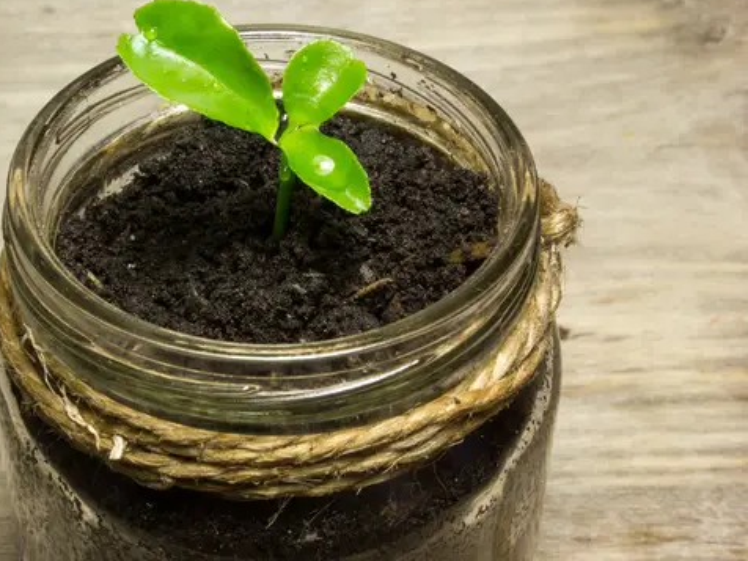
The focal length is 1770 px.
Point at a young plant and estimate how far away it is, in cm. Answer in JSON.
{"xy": [249, 99], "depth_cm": 23.7}
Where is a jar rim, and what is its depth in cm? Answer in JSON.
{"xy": [283, 354], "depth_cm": 22.3}
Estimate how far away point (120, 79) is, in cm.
27.1
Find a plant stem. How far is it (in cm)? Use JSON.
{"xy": [283, 197], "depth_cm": 24.6}
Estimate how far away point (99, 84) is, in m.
0.267
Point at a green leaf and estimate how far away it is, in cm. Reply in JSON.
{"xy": [200, 65], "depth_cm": 23.6}
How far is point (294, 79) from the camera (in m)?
0.239
